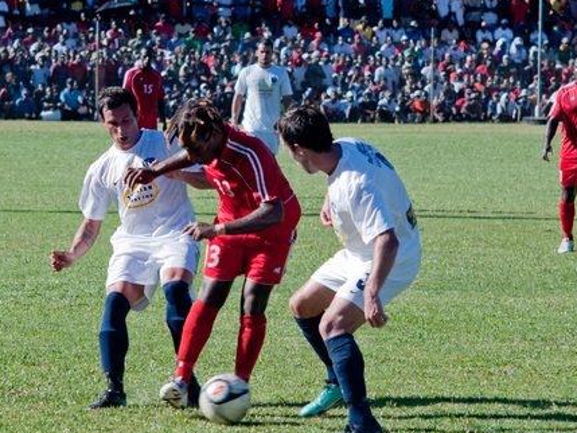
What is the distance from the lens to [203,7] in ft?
203

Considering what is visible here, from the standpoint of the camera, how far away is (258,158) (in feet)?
32.2

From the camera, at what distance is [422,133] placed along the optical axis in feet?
166

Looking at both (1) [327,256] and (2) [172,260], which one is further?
(1) [327,256]

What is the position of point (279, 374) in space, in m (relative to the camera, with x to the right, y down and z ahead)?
(-0.05, 0.91, 11.62)

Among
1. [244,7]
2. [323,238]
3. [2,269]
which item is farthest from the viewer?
[244,7]

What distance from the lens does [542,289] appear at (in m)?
16.8

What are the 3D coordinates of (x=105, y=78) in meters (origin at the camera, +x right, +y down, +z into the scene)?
(-4.91, -3.70, 53.80)

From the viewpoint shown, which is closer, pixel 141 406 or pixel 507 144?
pixel 141 406

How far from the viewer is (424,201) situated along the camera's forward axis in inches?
1134

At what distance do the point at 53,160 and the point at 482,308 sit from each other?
77.1 feet

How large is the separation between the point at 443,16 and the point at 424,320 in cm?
5159

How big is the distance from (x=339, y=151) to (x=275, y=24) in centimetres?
5503

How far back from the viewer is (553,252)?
20.8 metres

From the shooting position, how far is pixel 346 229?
9374mm

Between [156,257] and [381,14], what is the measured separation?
178 ft

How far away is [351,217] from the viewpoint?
8.97m

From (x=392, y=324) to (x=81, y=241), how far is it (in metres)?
3.56

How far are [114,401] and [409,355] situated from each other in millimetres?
2833

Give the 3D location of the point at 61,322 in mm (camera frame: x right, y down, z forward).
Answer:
(-1591, 739, 14025)

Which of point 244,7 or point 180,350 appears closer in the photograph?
point 180,350

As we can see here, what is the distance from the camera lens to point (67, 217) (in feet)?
81.3

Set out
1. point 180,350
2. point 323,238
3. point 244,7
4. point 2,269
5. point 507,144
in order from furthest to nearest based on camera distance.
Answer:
point 244,7
point 507,144
point 323,238
point 2,269
point 180,350
